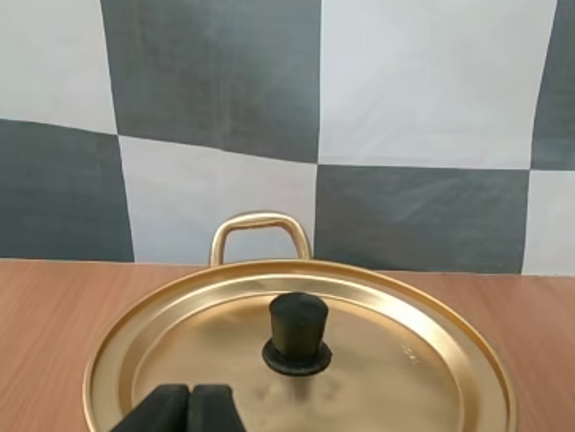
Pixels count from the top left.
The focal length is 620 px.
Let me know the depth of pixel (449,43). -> ~43.2 cm
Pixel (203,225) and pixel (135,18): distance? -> ~16.0 cm
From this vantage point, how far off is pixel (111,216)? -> ~50.5 cm
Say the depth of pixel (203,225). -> ~48.8 cm
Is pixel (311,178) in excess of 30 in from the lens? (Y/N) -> N
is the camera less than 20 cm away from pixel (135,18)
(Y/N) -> N
